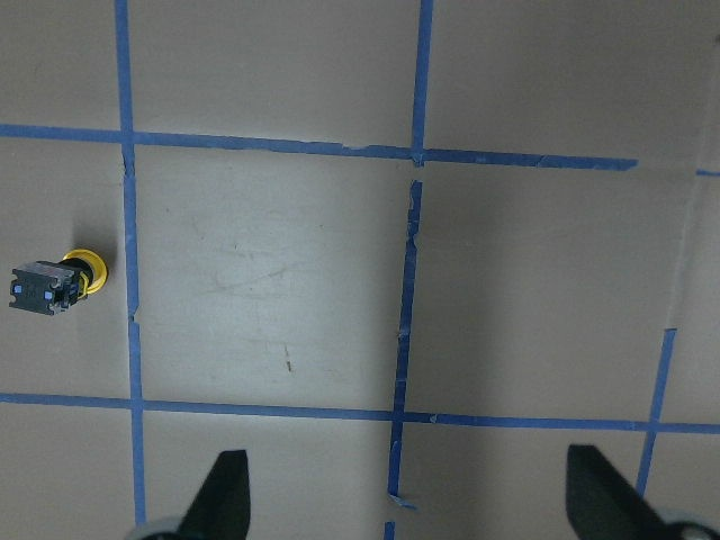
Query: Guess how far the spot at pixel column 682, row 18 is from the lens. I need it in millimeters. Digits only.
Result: 416
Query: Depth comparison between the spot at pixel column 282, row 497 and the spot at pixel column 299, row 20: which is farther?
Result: spot at pixel column 282, row 497
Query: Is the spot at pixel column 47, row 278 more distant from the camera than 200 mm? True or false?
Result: true
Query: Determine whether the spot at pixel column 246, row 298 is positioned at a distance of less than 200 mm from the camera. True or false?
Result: false
